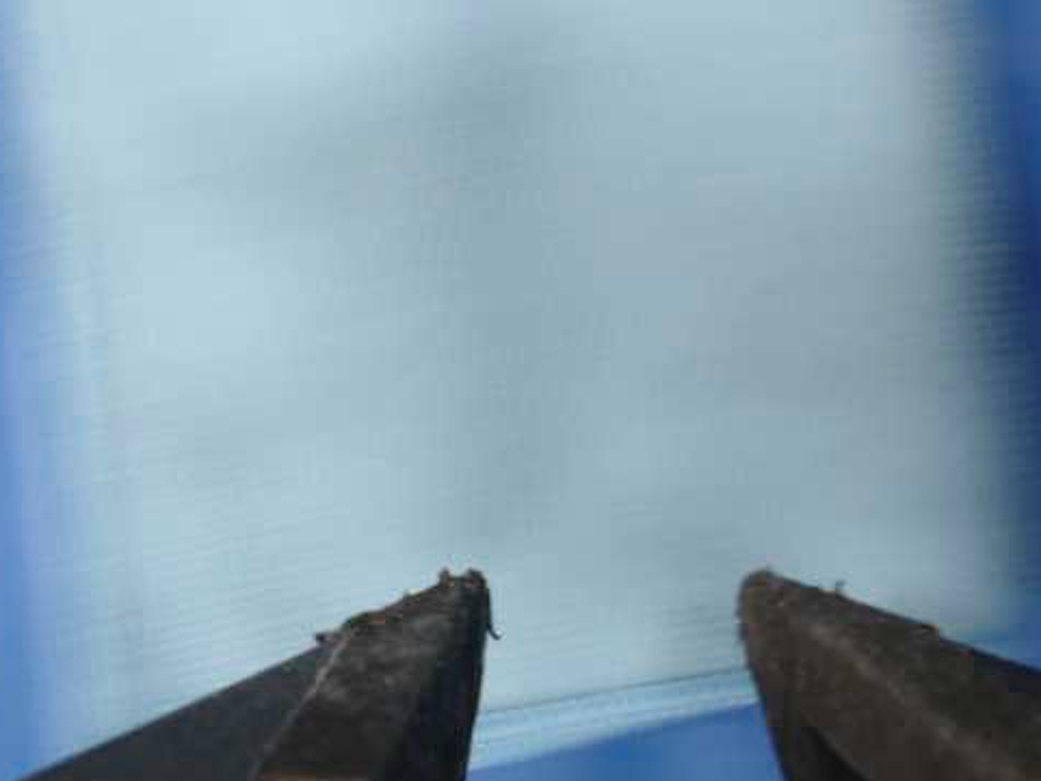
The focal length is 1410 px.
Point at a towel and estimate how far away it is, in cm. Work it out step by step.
Location: (526, 325)
Opposite edges: (18, 381), (994, 381)
Apparent size = 994 − 18 = 976 px
Physical size ≈ 14.4 cm
Depth = focal length × physical size ÷ apparent size = 1410 × 14.4 ÷ 976 = 20.8 cm
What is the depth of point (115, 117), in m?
0.212
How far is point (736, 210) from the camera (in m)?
0.190
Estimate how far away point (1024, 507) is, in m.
0.186
